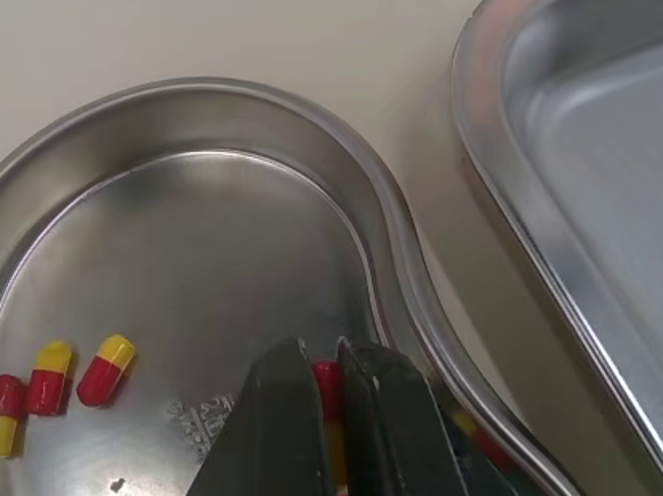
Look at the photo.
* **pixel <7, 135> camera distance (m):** 0.184
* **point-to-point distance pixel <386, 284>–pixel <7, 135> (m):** 0.126
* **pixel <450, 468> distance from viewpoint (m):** 0.066
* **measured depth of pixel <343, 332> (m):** 0.147
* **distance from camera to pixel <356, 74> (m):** 0.190
